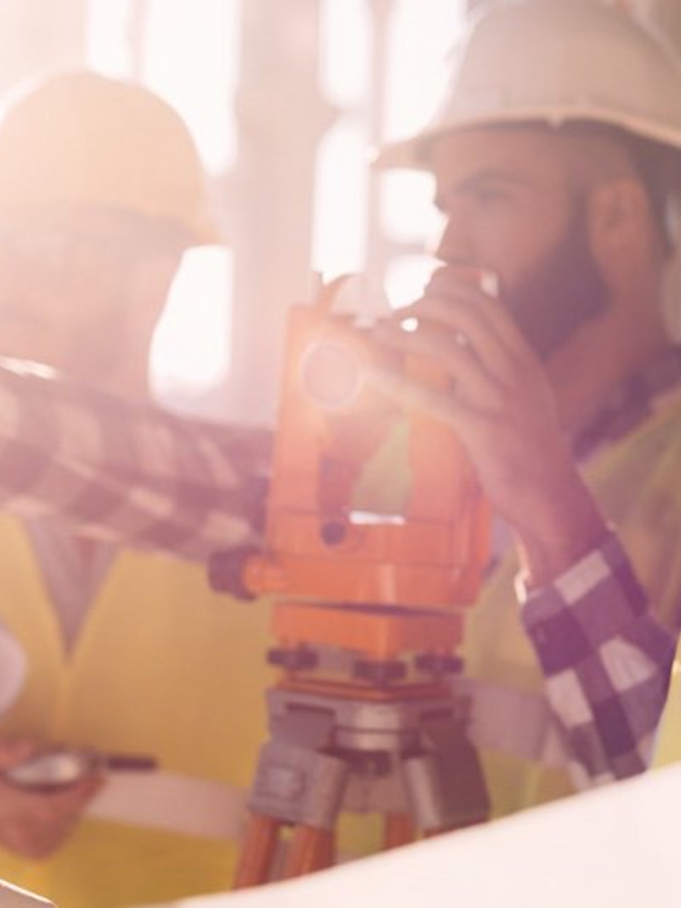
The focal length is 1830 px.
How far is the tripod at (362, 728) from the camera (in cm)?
147.1
